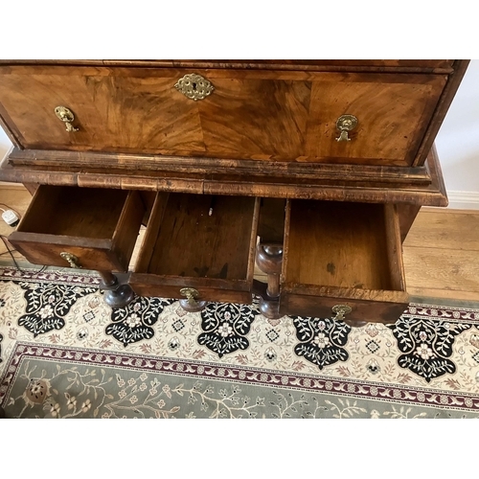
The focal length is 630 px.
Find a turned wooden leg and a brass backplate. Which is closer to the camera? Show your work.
Turned wooden leg: at (273, 278), depth ≈ 179.8 cm
Brass backplate: at (194, 86), depth ≈ 127.6 cm
Compare the depths: 127.6 < 179.8
Closer: brass backplate
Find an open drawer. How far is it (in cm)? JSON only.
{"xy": [80, 227], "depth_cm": 164.9}
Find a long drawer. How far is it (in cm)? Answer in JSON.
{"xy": [343, 262], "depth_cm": 153.3}
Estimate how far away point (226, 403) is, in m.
1.77
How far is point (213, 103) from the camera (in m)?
1.31
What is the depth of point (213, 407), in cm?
176.3
